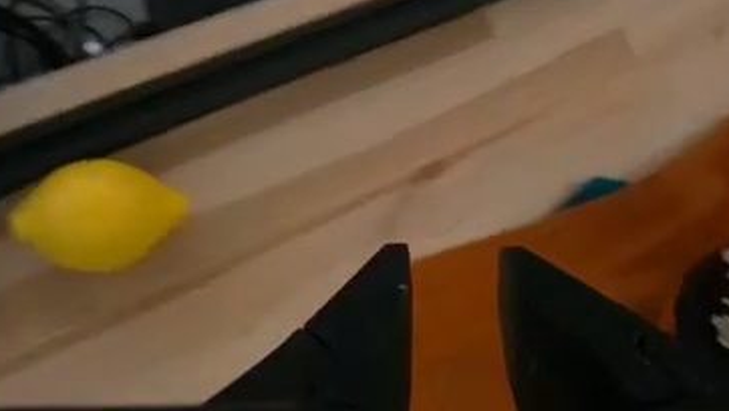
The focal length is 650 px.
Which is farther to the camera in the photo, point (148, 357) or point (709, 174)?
point (709, 174)

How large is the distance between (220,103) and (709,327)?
0.26m

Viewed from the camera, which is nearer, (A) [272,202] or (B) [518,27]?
(A) [272,202]

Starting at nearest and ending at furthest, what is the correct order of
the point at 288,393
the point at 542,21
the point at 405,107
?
the point at 288,393, the point at 405,107, the point at 542,21

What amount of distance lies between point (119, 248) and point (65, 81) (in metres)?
0.08

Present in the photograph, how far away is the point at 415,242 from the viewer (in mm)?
311

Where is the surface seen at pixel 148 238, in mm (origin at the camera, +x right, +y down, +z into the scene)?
(-83, 12, 257)

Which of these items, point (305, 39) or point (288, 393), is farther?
point (305, 39)

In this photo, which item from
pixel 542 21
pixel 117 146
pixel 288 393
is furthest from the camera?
pixel 542 21

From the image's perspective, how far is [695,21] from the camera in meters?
0.37

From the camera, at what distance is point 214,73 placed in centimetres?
28.5

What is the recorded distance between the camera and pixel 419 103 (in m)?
0.32

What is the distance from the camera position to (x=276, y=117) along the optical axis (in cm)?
30.1

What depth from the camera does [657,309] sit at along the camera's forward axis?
33.2 cm

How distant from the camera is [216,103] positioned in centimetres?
28.8

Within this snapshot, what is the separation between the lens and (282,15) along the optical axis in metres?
0.30

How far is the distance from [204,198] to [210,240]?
19mm

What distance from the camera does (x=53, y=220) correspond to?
242mm

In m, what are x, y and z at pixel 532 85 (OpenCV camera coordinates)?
(0.089, -0.063, 0.337)

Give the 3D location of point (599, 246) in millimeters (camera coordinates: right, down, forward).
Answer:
(120, 21, 327)

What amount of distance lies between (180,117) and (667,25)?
274 mm

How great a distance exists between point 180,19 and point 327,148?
420mm

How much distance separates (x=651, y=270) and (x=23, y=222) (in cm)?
28.9
